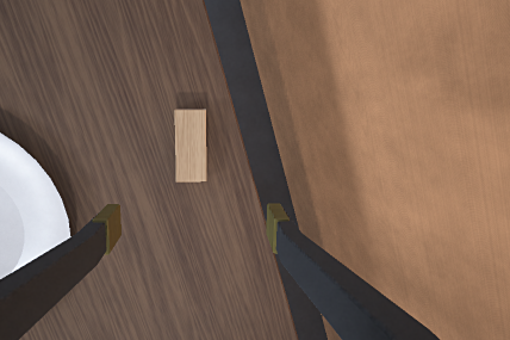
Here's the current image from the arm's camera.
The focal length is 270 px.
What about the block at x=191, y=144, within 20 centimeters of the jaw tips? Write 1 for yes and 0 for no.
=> 1
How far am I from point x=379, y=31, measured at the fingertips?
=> My estimate: 11.2 inches.
